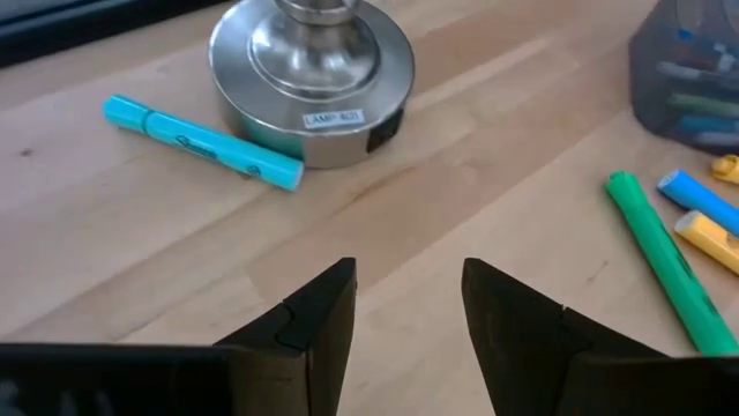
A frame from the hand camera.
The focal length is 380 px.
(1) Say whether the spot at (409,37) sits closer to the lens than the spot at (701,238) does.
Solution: no
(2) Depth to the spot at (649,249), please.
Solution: The depth of the spot at (649,249) is 23.5 centimetres.
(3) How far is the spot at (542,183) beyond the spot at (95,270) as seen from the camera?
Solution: The camera's distance to the spot at (542,183) is greater than its distance to the spot at (95,270) by 6.6 centimetres.
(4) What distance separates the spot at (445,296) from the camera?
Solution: The spot at (445,296) lies at roughly 21.2 centimetres from the camera.
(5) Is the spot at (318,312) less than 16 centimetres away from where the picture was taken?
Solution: yes
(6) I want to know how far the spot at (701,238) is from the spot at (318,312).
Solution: Going straight from the spot at (701,238) to the spot at (318,312) covers 28.3 centimetres.
